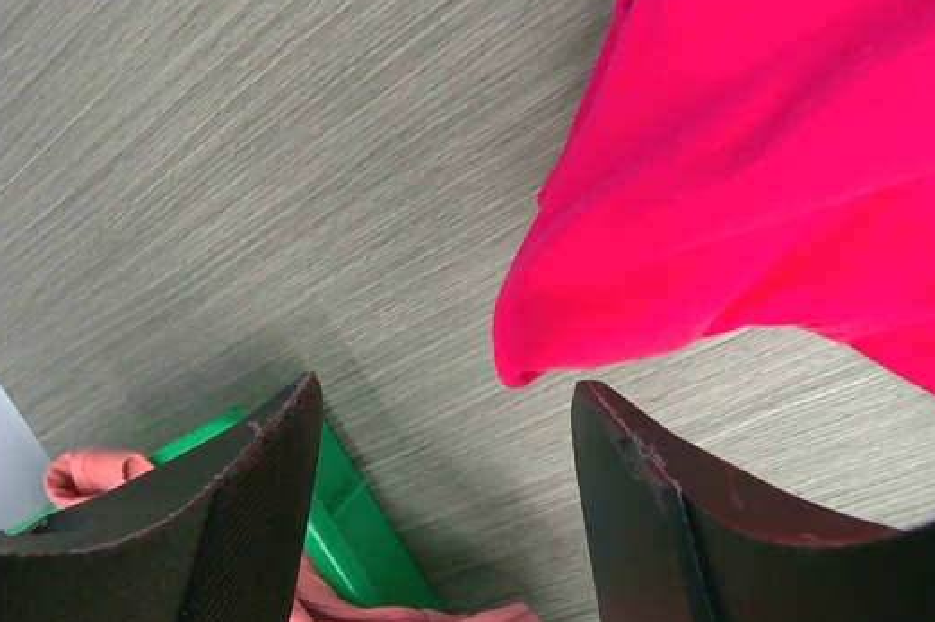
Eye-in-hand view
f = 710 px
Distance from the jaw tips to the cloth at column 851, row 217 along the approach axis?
79 millimeters.
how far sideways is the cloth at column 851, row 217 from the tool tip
124 millimeters to the right.
